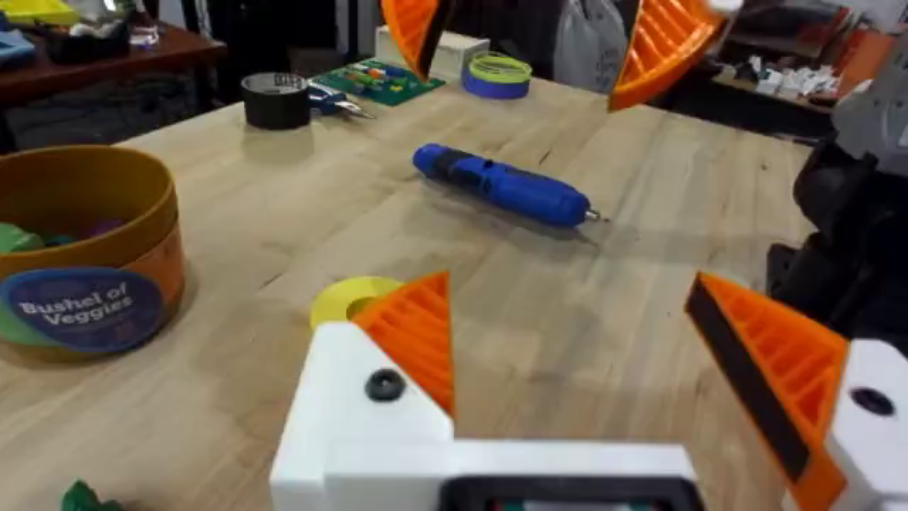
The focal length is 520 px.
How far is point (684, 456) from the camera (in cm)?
10.4
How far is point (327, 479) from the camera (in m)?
0.10
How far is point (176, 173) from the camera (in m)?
0.56
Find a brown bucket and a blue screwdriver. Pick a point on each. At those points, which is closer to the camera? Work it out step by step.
Brown bucket: at (85, 247), depth ≈ 29.2 cm
Blue screwdriver: at (500, 186), depth ≈ 54.6 cm
Comparison: 29.2 < 54.6
Closer to the camera: brown bucket
